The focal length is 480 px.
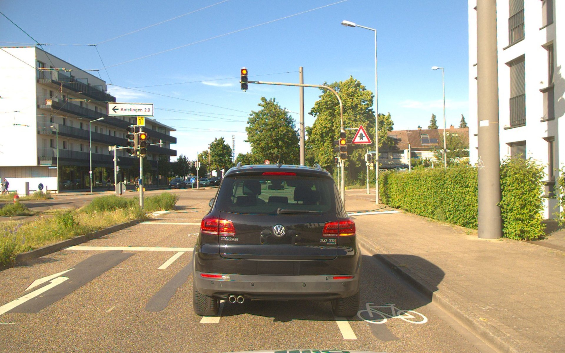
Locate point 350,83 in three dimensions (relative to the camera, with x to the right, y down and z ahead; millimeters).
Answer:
(7005, -9446, 52402)

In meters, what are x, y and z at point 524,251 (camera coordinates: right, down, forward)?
(4.41, 1.38, 8.83)

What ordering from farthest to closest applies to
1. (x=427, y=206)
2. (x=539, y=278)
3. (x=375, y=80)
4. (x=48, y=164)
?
1. (x=48, y=164)
2. (x=375, y=80)
3. (x=427, y=206)
4. (x=539, y=278)

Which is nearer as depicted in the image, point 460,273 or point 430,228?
point 460,273

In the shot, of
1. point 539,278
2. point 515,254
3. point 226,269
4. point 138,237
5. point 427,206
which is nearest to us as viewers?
point 226,269

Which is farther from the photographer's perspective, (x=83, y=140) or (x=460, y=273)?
(x=83, y=140)

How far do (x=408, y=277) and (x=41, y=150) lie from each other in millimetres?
57949

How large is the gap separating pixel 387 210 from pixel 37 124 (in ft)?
161

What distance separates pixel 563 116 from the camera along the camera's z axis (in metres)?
14.4

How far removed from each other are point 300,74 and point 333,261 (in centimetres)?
4853

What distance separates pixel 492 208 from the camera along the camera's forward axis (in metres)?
10.7

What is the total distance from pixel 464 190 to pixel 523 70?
6.78 m

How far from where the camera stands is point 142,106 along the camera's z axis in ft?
63.2

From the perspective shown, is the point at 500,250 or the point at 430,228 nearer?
the point at 500,250

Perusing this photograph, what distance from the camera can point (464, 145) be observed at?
61.0 metres

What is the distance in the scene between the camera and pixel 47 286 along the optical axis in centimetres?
659

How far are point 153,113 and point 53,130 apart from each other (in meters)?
46.2

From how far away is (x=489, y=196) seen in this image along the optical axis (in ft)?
35.3

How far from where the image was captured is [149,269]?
795cm

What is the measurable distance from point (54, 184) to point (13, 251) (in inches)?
2139

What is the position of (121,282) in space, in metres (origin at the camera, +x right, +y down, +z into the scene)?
(-2.42, 1.51, 6.94)

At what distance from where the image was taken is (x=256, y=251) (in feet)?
15.1

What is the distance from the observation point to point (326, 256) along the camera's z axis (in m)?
4.66
